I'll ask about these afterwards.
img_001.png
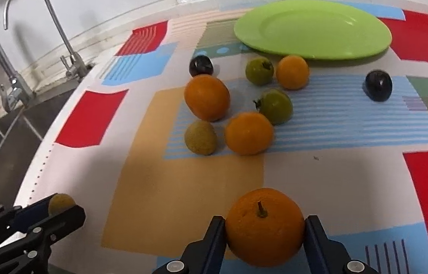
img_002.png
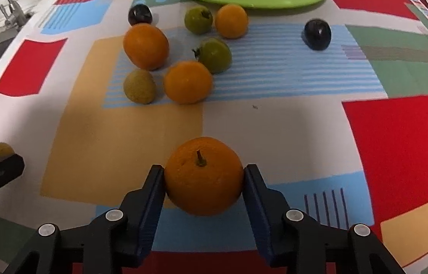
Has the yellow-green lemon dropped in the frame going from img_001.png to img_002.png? no
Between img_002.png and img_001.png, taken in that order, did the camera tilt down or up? up
